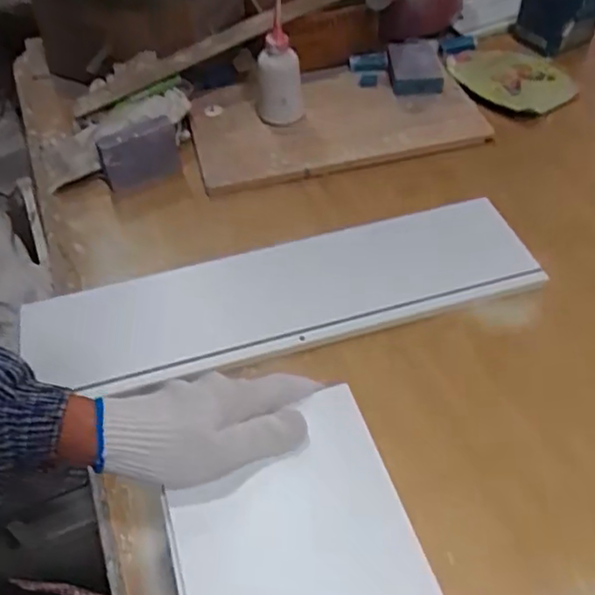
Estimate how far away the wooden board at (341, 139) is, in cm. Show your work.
Edges: (194, 149), (467, 96)
Physical size ≈ 39.4 cm
Size in the image = sqrt((467 - 194)^2 + (149 - 96)^2) = 278 px
Focal length ≈ 610 px
Distance from the camera = focal length * physical size / size in the image = 610 * 39.4 / 278 = 86.5 cm
